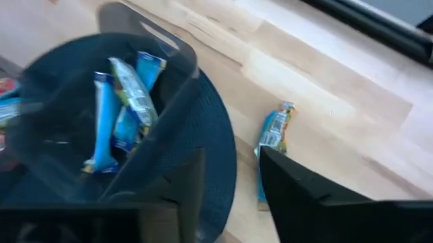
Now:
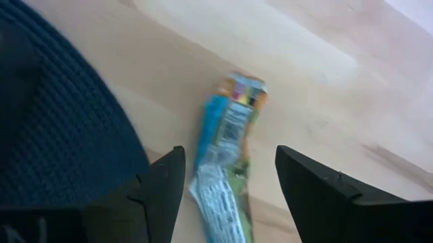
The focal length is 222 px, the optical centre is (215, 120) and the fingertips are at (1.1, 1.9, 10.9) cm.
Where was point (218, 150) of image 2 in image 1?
[270, 135]
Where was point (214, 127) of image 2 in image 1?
[270, 123]
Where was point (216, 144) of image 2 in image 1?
[269, 131]
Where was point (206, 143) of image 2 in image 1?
[265, 130]
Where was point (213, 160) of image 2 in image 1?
[267, 139]
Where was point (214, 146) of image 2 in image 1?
[268, 132]
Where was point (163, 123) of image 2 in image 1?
[245, 123]
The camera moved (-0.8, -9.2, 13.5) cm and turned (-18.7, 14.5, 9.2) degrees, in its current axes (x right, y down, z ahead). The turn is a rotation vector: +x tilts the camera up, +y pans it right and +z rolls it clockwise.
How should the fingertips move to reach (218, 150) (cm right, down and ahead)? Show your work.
Match in image 1: (270, 135)
Lens distortion: small
Without the rotation = (270, 135) rotated by (18.7, -14.5, -9.2) degrees = (209, 57)
Shift in y = 57 - 150 = -93 px
Pixels from centre = 57 - 120 = -63 px
Depth = (focal length * move down - pixels from centre * move ahead) / shift = (222 * (-9.2) - (-63) * 13.5) / (-93) = (-2042.4 - (-850.5)) / (-93) = -1191.9 / (-93) = 12.8 cm
Right of the camera = (x - centre x) * depth / focal length = (218 - 215) * 12.8 / 222 = 0.2 cm
Down from the camera = (y - centre y) * depth / focal length = (150 - 120) * 12.8 / 222 = 1.7 cm
Offset = (right, down, depth) - fingertips = (0.2, 1.7, 12.8) - (1.1, 1.9, 10.9) = (-0.9, -0.2, 1.9) cm
Between the fingers? no
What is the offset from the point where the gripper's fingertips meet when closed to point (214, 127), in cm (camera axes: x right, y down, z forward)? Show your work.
Match in image 1: (270, 123)
Lens distortion: small
Without the rotation = (270, 123) rotated by (18.7, -14.5, -9.2) degrees = (208, 44)
Shift in y = 44 - 127 = -83 px
Pixels from centre = 44 - 120 = -76 px
Depth = (focal length * move down - pixels from centre * move ahead) / shift = (222 * (-9.2) - (-76) * 13.5) / (-83) = (-2042.4 - (-1026)) / (-83) = -1016.4 / (-83) = 12.2 cm
Right of the camera = (x - centre x) * depth / focal length = (214 - 215) * 12.2 / 222 = -0.1 cm
Down from the camera = (y - centre y) * depth / focal length = (127 - 120) * 12.2 / 222 = 0.4 cm
Offset = (right, down, depth) - fingertips = (-0.1, 0.4, 12.2) - (1.1, 1.9, 10.9) = (-1.2, -1.5, 1.3) cm
Between the fingers? no
